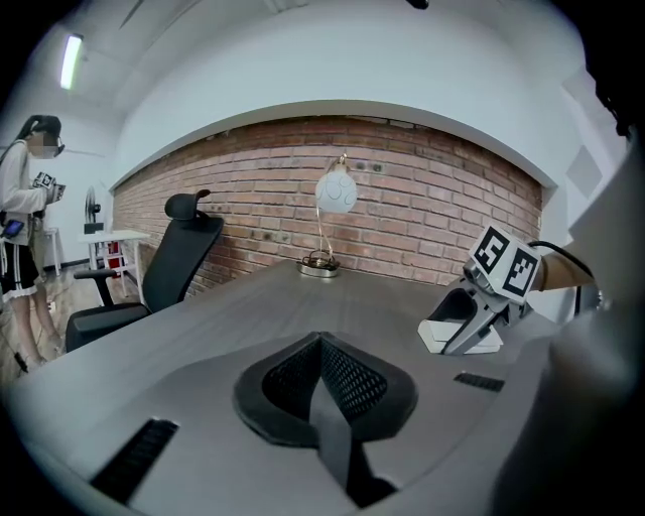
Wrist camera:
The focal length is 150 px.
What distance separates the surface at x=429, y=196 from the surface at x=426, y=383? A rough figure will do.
Best guess: 0.65 m.
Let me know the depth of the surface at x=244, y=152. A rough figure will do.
It's roughly 0.66 m from the lens.
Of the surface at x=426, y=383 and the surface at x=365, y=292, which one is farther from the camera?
The surface at x=365, y=292 is further away.
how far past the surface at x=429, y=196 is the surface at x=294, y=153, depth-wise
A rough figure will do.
Something like 0.09 m.
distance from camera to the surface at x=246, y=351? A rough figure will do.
I'd say 0.17 m.
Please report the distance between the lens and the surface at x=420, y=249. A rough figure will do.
Roughly 0.56 m from the viewpoint.
